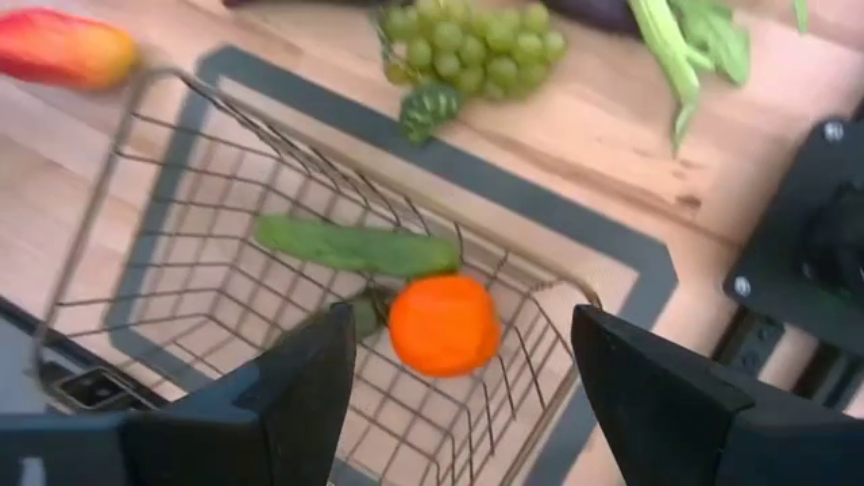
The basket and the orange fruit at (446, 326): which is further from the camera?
the basket

